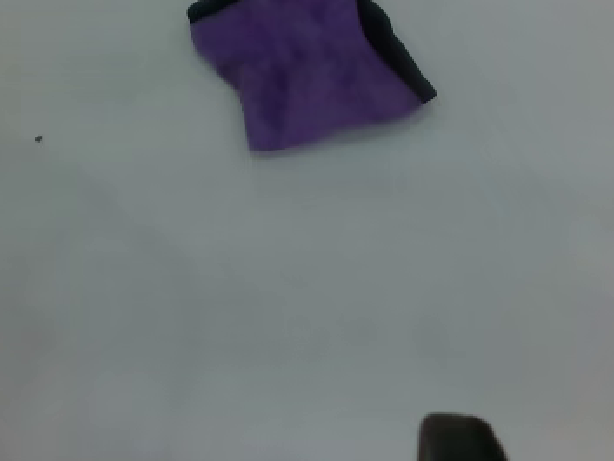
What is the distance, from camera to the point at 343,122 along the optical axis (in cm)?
57.4

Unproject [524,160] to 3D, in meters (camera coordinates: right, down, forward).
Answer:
(0.114, -0.037, 0.565)

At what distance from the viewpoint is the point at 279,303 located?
52.5 centimetres

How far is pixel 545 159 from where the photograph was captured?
56.5 centimetres

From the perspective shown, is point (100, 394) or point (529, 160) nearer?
point (100, 394)

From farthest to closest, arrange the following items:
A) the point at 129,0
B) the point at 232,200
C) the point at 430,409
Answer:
the point at 129,0
the point at 232,200
the point at 430,409

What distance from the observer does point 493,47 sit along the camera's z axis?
605 mm

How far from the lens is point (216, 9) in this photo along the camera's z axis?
616 mm

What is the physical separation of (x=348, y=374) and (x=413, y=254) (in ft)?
0.239

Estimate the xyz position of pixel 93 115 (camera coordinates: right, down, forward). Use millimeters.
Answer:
(-120, -65, 588)

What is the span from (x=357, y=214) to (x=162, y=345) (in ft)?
0.398

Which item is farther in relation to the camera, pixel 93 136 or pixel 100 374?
pixel 93 136

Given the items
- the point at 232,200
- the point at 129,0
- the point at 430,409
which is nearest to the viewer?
the point at 430,409

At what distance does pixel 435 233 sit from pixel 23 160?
0.227 metres

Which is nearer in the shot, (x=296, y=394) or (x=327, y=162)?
(x=296, y=394)

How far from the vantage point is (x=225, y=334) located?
517 mm

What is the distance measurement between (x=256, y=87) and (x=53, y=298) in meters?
0.162

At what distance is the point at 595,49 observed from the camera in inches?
23.71

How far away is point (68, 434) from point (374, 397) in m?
0.144

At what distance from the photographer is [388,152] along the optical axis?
1.871 ft

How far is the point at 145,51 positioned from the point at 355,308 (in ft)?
0.675

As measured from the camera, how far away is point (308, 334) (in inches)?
20.32

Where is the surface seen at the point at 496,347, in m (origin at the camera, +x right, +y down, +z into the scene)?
(0.089, 0.055, 0.511)
